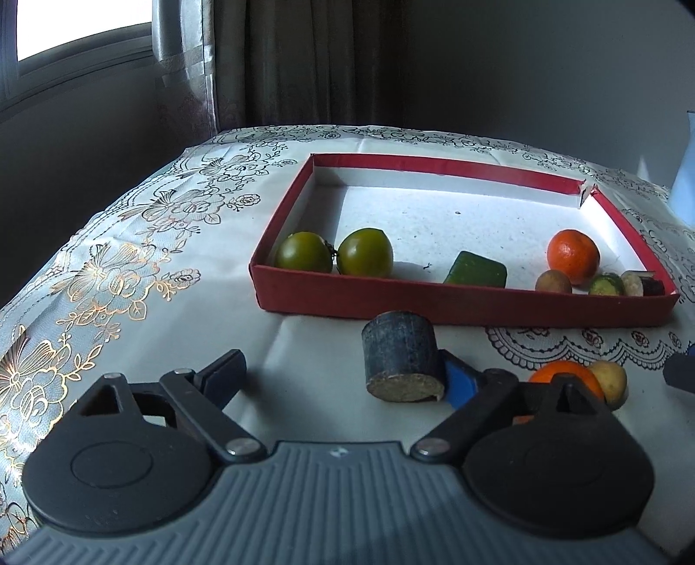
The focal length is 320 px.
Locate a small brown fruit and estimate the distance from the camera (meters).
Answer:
[553, 281], 0.172 meters

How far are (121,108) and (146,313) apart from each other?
62.5 cm

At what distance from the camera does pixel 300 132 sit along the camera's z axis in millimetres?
499

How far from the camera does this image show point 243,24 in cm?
50.1

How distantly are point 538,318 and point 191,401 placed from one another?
0.180 meters

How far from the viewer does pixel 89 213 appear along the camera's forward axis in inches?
21.63

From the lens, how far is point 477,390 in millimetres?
97

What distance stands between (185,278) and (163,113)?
0.583 m

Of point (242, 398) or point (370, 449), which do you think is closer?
point (370, 449)

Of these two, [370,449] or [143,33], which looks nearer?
[370,449]

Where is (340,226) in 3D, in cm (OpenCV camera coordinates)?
(0.2, -3.9, 25.8)

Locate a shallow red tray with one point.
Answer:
(434, 304)

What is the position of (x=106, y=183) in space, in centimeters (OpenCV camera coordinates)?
(-51.4, -20.3, 56.1)

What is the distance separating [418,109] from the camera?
3.697ft

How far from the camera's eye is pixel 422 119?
114.3cm

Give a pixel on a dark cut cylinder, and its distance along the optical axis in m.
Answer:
[401, 360], 0.122 m

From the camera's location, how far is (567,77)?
75.1 centimetres

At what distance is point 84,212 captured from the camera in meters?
0.537

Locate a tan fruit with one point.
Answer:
(610, 380)

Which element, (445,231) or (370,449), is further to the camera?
(445,231)

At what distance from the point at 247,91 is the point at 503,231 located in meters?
0.602
